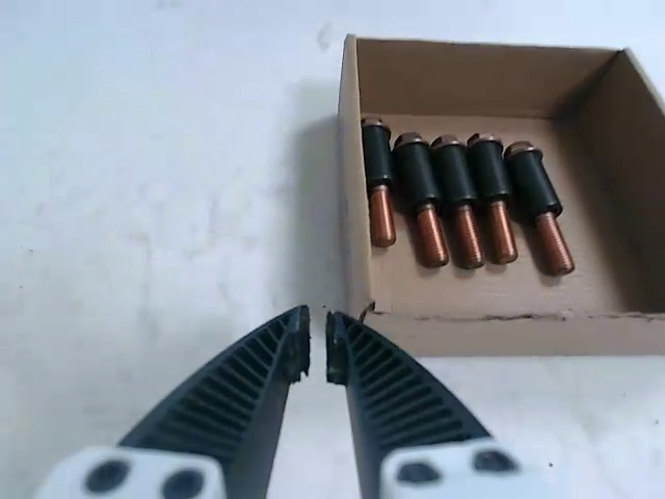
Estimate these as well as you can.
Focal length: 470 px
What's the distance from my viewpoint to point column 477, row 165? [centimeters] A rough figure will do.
About 24 cm.

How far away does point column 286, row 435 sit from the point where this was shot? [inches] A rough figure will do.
Maybe 7 in.

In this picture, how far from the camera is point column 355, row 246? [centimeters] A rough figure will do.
It's about 19 cm away.

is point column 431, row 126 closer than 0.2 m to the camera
No

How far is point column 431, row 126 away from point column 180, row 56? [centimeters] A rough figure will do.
About 16 cm, straight-line.

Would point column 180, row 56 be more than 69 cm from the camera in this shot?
No

